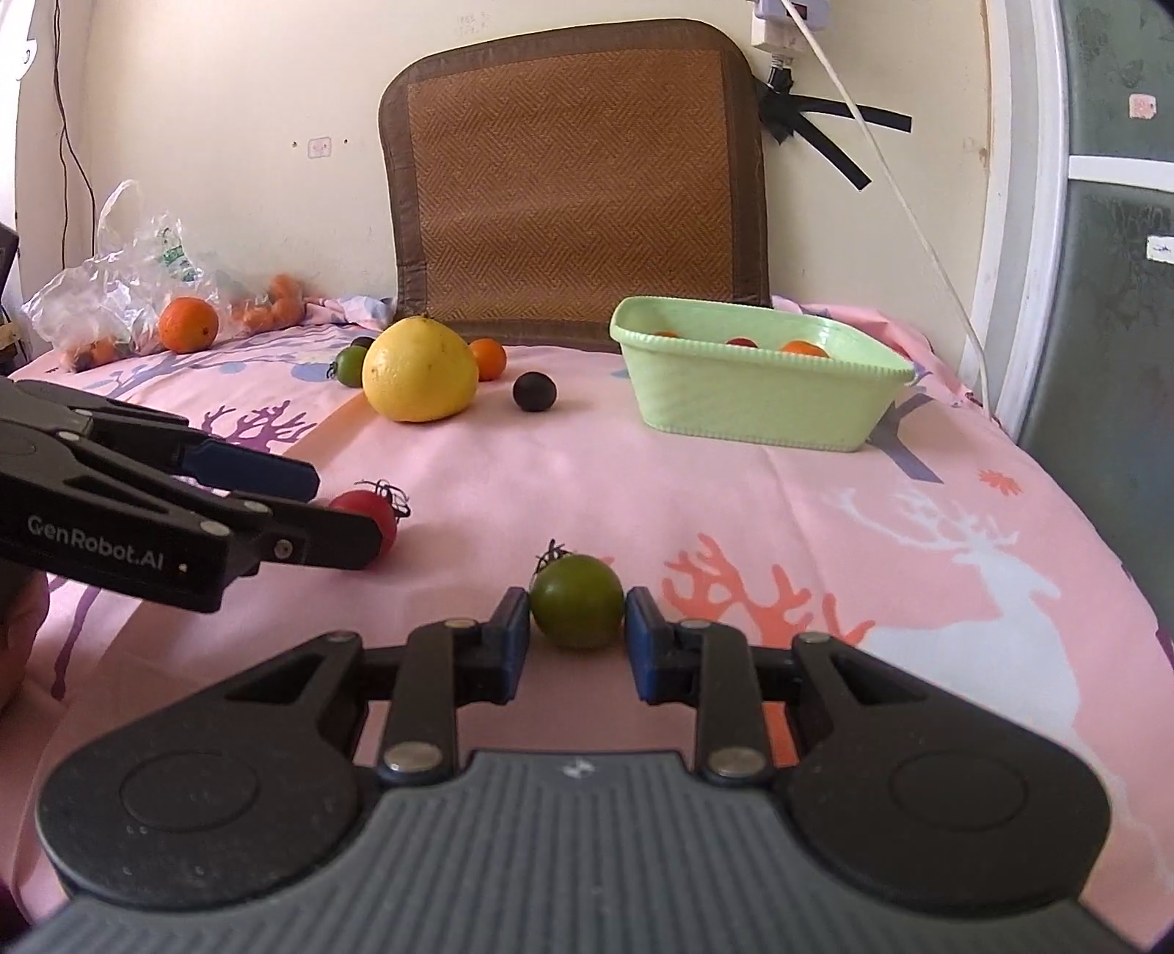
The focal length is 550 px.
- more remote of the pale green plastic tray and the green tomato @ (577, 594): The pale green plastic tray
- more remote of the orange @ (189, 323) and the large yellow fruit: The orange
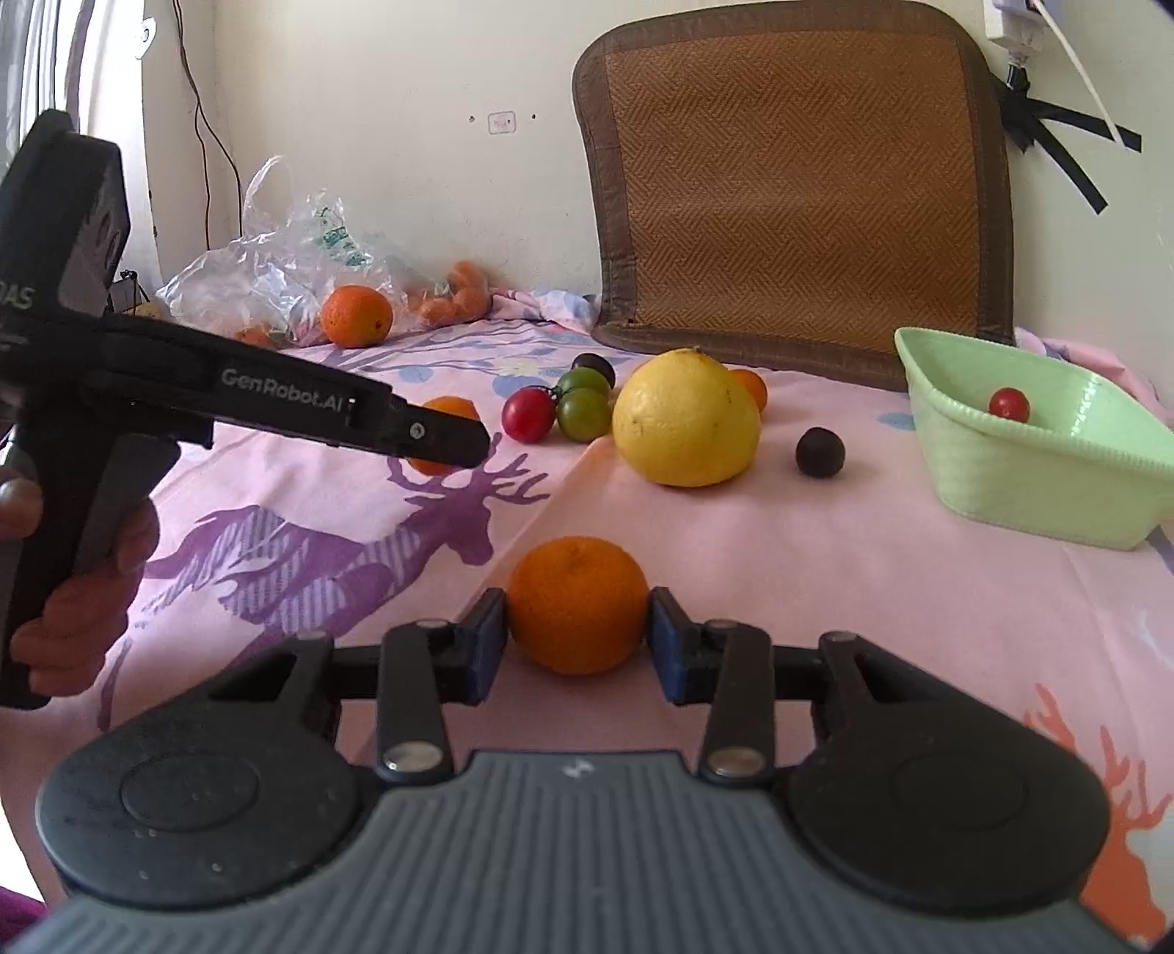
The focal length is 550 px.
- more remote of the pink tree-print cloth @ (283, 534) and the pale green plastic tray: The pink tree-print cloth
